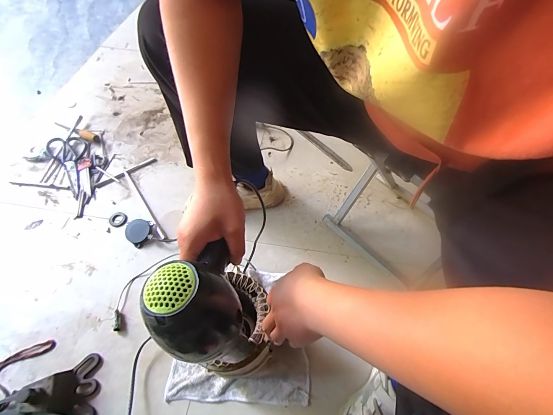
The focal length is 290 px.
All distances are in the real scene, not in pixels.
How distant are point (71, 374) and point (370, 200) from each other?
0.790 m

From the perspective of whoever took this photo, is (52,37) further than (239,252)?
Yes

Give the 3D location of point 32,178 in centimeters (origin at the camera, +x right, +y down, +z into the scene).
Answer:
(-70.1, -8.3, 82.2)

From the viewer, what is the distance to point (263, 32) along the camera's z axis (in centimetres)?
43.7

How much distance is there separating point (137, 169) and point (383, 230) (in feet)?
2.407

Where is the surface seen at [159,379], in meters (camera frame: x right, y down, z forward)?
(-0.230, 0.339, 0.562)

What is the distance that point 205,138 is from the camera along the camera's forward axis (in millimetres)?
325

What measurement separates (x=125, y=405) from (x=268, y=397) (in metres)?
0.267

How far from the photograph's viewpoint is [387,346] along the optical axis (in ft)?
0.643

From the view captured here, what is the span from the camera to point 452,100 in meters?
0.168

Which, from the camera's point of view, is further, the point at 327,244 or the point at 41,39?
the point at 41,39

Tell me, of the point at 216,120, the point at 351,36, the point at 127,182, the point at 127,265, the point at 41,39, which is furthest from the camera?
the point at 41,39

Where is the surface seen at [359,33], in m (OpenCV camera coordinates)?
(0.061, -0.128, 0.211)

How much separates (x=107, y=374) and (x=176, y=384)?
140 mm

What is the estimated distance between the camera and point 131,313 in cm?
63.4

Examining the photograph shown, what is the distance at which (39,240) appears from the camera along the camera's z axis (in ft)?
2.364

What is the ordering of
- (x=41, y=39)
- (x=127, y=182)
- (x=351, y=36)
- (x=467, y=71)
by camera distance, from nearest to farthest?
1. (x=467, y=71)
2. (x=351, y=36)
3. (x=127, y=182)
4. (x=41, y=39)

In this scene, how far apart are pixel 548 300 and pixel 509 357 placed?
0.041m

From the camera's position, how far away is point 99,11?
1401 mm

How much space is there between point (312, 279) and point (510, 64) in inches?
8.72

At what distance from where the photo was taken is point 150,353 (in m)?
0.581

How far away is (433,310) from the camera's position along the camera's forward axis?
0.180 meters

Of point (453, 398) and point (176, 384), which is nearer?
point (453, 398)
